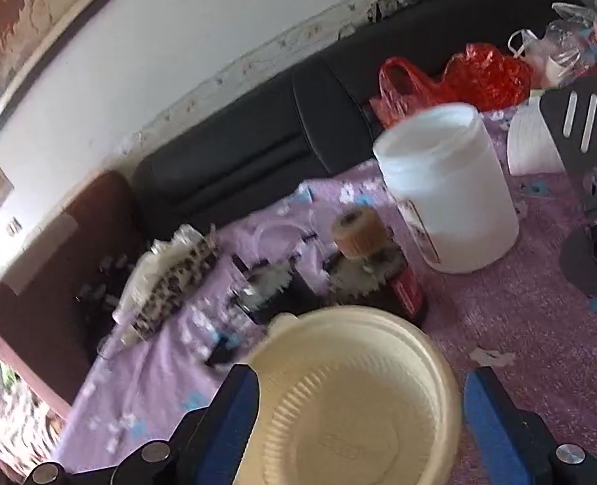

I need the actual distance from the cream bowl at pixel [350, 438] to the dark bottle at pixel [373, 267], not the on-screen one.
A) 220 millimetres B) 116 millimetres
B) 116 millimetres
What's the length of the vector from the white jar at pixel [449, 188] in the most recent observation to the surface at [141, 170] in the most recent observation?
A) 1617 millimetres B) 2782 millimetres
A) 1617 millimetres
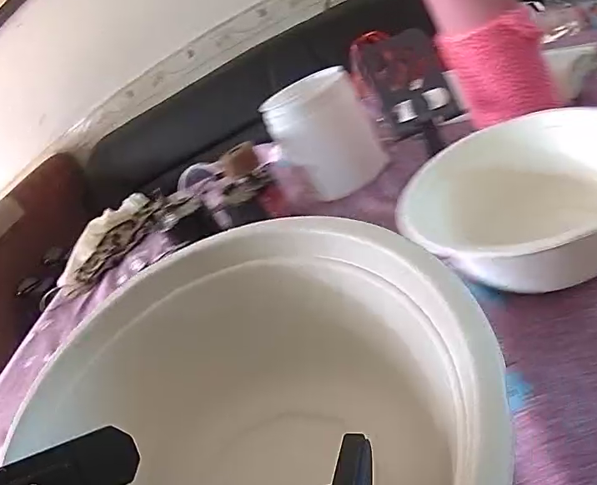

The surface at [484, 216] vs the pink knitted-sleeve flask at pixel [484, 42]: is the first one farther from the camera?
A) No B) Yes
A) No
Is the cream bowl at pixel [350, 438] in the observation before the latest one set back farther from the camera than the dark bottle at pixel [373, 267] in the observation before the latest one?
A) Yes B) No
B) No
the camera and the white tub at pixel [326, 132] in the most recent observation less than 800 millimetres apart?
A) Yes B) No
A) Yes
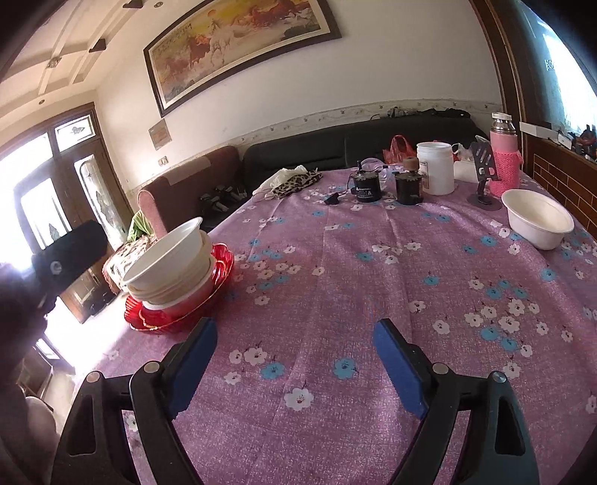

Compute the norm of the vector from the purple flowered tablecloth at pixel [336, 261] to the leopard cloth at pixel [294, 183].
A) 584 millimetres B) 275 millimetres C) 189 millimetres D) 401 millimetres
D) 401 millimetres
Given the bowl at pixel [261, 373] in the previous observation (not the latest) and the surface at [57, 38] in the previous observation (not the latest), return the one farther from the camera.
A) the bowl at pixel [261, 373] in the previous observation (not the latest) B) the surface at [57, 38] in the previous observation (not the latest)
B) the surface at [57, 38] in the previous observation (not the latest)
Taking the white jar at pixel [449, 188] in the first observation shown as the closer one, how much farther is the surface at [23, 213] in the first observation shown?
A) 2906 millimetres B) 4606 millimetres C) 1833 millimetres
C) 1833 millimetres
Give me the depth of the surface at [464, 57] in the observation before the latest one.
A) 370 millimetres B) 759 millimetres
A) 370 millimetres
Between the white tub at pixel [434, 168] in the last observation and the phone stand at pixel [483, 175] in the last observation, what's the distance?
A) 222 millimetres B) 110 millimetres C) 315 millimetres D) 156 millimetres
B) 110 millimetres
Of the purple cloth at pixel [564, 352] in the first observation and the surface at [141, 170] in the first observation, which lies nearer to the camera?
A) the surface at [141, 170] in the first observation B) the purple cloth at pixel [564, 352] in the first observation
B) the purple cloth at pixel [564, 352] in the first observation
